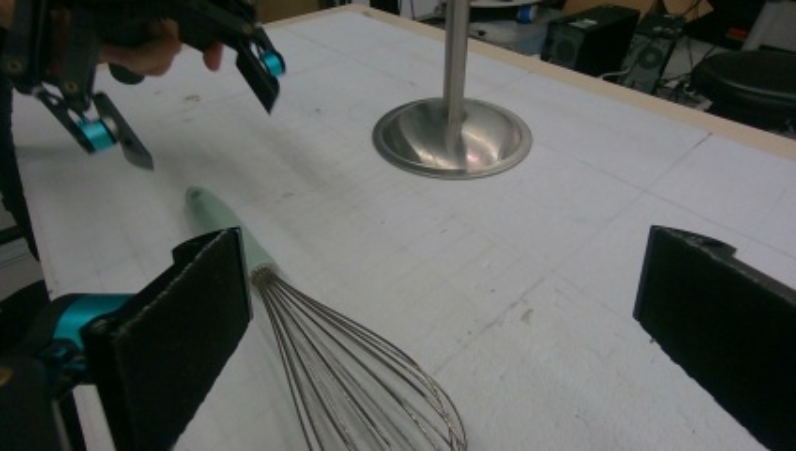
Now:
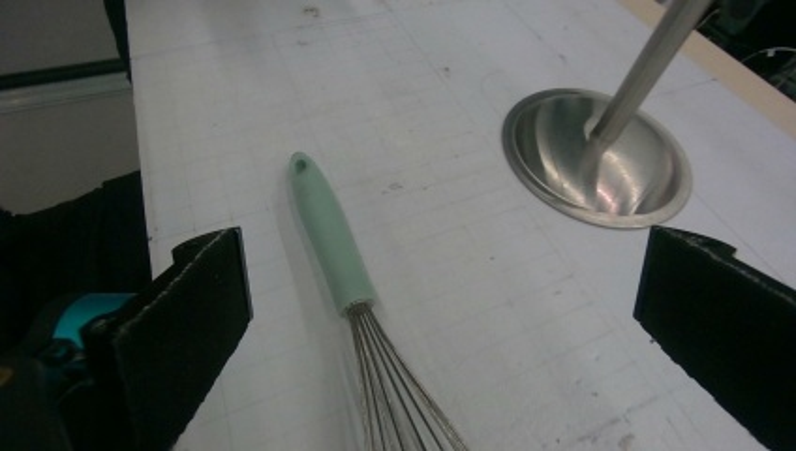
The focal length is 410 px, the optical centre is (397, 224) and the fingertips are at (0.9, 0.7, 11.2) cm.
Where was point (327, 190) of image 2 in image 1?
[226, 209]
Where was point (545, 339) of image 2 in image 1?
[441, 264]
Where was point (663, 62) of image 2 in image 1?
[462, 58]
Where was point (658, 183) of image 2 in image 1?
[509, 141]
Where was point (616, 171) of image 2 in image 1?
[476, 141]
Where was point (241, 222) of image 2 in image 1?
[145, 255]
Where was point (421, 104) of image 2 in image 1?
[300, 136]
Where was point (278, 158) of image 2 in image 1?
[175, 202]
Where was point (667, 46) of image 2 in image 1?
[458, 46]
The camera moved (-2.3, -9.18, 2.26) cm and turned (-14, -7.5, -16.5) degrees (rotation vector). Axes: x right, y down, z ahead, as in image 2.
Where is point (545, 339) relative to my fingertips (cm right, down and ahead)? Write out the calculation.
Same point in image 1: (441, 264)
Lens distortion: small
With the camera's turn undone = (441, 264) rotated by (14, 7.5, 16.5) degrees = (497, 183)
Parallax in y = 183 − 339 = -156 px
Pixels from centre = 183 − 224 = -41 px
Depth = (focal length × move down − pixels from centre × move ahead) ÷ parallax = (410 × (-9.18) − (-41) × 2.26) ÷ (-156) = (-3763.8 − (-92.66)) ÷ (-156) = -3671.14 ÷ (-156) = 23.5 cm
Right of the camera = (x − centre x) × depth ÷ focal length = (545 − 397) × 23.5 ÷ 410 = 8.5 cm
Down from the camera = (y − centre y) × depth ÷ focal length = (339 − 224) × 23.5 ÷ 410 = 6.6 cm
From the fingertips = (right, down, depth) − fingertips = (8.5, 6.6, 23.5) − (0.9, 0.7, 11.2) = (7.6, 5.9, 12.3) cm
If I closed now, would that point be between the fingertips? no
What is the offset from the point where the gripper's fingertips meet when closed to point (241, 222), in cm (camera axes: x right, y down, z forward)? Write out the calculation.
Same point in image 1: (145, 255)
Lens distortion: small
With the camera's turn undone = (145, 255) rotated by (14, 7.5, 16.5) degrees = (222, 93)
Parallax in y = 93 − 222 = -129 px
Pixels from centre = 93 − 224 = -131 px
Depth = (focal length × move down − pixels from centre × move ahead) ÷ parallax = (410 × (-9.18) − (-131) × 2.26) ÷ (-129) = (-3763.8 − (-296.06)) ÷ (-129) = -3467.74 ÷ (-129) = 26.9 cm
Right of the camera = (x − centre x) × depth ÷ focal length = (241 − 397) × 26.9 ÷ 410 = -10.2 cm
Down from the camera = (y − centre y) × depth ÷ focal length = (222 − 224) × 26.9 ÷ 410 = -0.1 cm
From the fingertips = (right, down, depth) − fingertips = (-10.2, -0.1, 26.9) − (0.9, 0.7, 11.2) = (-11.1, -0.8, 15.7) cm
If I closed now, would that point be between the fingertips? no
